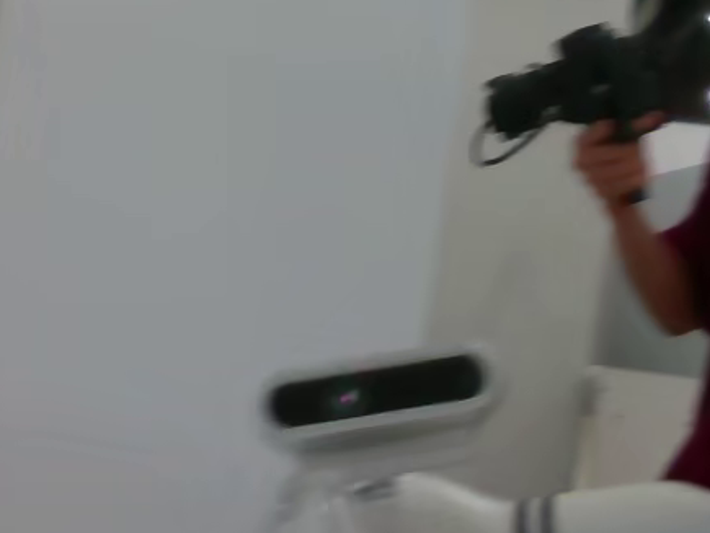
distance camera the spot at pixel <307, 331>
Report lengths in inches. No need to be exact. 32 in
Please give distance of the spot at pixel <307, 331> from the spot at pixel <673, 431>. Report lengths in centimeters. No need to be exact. 131 cm
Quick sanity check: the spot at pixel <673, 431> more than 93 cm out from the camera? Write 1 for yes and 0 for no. 1
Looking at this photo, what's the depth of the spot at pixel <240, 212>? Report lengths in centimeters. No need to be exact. 82 cm
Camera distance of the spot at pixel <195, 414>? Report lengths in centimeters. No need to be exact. 81 cm
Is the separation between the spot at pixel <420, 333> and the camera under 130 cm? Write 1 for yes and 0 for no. 1
